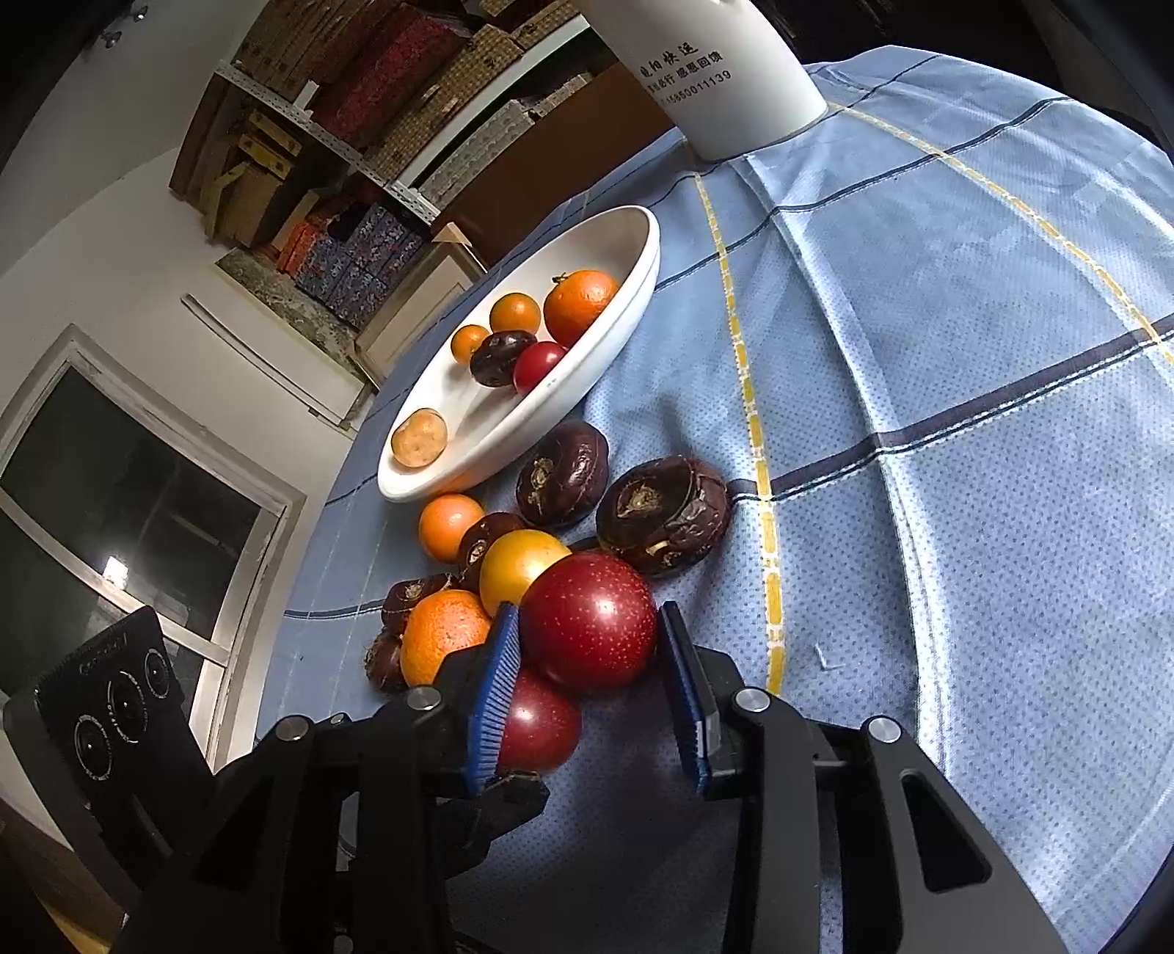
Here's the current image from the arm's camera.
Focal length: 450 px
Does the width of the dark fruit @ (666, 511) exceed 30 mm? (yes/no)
Yes

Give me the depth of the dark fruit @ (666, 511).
128 mm

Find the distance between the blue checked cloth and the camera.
150 mm

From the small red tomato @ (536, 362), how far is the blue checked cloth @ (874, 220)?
185 mm

